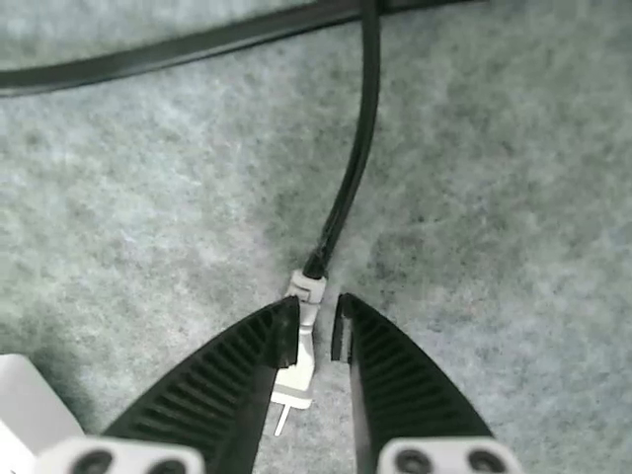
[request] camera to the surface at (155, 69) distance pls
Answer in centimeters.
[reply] 11.3
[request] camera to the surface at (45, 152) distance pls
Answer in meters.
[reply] 0.125
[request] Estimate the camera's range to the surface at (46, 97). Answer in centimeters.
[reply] 11.9
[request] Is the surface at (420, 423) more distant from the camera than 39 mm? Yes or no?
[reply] Yes.
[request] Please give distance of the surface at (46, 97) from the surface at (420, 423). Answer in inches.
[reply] 4.7
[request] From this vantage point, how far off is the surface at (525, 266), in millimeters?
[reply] 127
